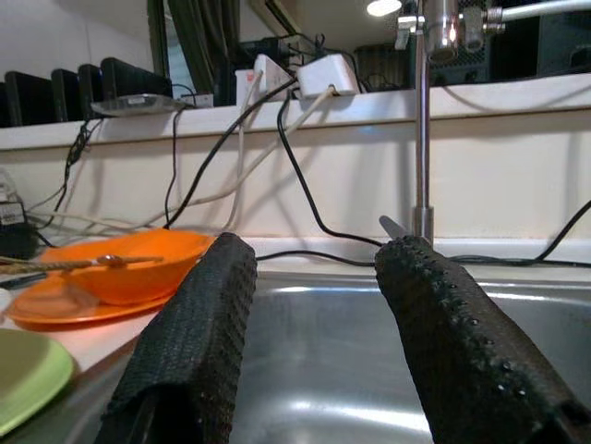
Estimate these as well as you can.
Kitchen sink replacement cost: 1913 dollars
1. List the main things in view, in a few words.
Orange bowl, plates, metal sink, cables, metal pipe, gripper fingers
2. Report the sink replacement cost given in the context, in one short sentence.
The sink replacement cost is 1913 dollars.
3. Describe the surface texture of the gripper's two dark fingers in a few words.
Rough and bumpy
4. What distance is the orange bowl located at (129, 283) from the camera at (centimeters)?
37.7
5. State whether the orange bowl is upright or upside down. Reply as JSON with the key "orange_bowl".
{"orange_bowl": "upright"}
